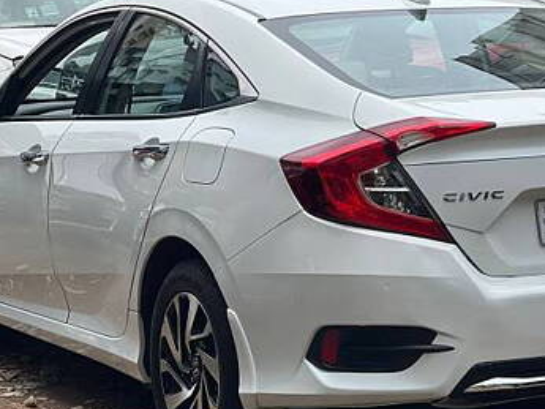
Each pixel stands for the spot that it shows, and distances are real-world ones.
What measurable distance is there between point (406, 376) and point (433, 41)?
49.6 inches

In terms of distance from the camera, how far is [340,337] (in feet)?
17.4

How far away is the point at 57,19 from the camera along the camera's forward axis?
16.3 metres

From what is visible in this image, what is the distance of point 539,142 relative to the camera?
5.30m

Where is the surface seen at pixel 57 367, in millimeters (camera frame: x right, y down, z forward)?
(-863, 654, 7746)

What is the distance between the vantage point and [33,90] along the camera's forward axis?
7390 mm

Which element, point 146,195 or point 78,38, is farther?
point 78,38

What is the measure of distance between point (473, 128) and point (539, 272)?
1.44 feet

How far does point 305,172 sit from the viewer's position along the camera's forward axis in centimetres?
532

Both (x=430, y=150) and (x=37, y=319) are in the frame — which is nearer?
(x=430, y=150)

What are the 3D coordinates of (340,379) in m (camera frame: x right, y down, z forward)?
(0.19, 0.48, 5.29)

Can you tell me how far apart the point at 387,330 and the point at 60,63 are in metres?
2.48

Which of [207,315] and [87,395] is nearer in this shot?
[207,315]

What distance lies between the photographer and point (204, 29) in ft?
20.5

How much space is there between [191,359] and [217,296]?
34cm

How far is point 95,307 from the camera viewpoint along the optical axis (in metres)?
6.54

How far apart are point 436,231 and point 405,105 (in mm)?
407

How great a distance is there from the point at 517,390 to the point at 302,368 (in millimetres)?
601

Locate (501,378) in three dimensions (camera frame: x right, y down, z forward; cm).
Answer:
(62, 47, 520)

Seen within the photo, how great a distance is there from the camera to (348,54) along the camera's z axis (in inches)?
231

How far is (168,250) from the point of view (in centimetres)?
603
